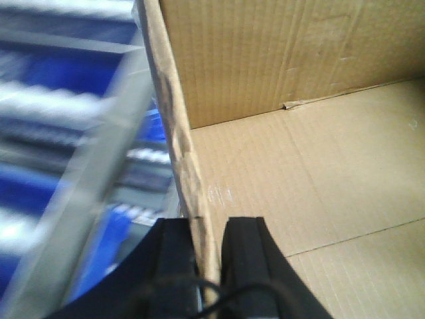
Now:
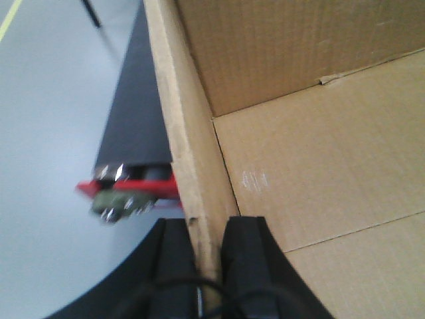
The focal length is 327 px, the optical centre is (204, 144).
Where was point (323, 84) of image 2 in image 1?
[287, 108]
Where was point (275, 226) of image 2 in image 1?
hidden
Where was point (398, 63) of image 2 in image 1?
[351, 96]
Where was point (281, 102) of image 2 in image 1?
[247, 124]
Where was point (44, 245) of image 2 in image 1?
out of view
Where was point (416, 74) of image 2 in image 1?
[366, 108]
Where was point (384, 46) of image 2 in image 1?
[340, 81]
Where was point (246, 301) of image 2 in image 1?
on the gripper
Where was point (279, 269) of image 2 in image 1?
on the gripper
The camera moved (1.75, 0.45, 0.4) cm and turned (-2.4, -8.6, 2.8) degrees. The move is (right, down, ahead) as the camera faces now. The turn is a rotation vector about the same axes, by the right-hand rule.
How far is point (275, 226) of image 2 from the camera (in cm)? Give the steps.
Match in image 1: hidden, so can't triangulate
Depth: about 28.1 cm
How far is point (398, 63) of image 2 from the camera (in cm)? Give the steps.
Match in image 1: (351, 96)
Lens distortion: small
Corrected for the turn = (351, 96) rotated by (2.4, 8.6, -2.8) degrees = (413, 68)
Parallax in x = 413 - 398 = 15 px
Pixels from centre = 413 - 204 = 209 px
Depth = (focal length * move right - pixels from centre * move ahead) / parallax = (327 * 1.75 - 209 * 0.4) / 15 = (572.25 - 83.6) / 15 = 488.65 / 15 = 32.6 cm
